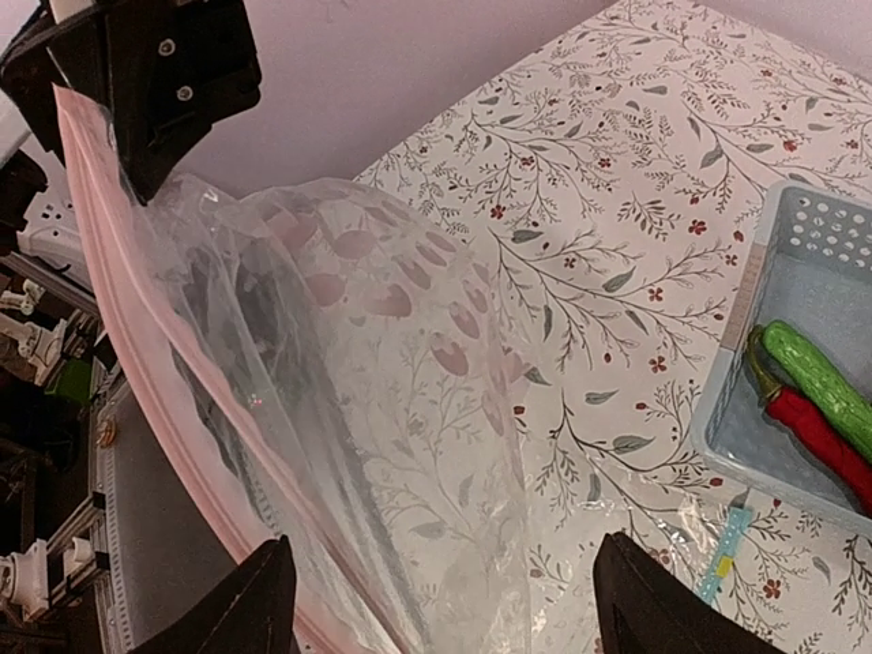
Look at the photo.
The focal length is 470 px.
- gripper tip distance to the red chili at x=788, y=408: 285 millimeters
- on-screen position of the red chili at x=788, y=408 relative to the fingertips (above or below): Above
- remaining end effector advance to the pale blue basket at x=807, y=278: 216 millimeters
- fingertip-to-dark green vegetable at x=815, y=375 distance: 292 millimeters
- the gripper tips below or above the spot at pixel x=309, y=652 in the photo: Above
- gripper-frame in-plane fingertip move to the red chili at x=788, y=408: Right by 238 millimeters; down by 71 millimeters
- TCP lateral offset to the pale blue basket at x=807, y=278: Right by 298 millimeters
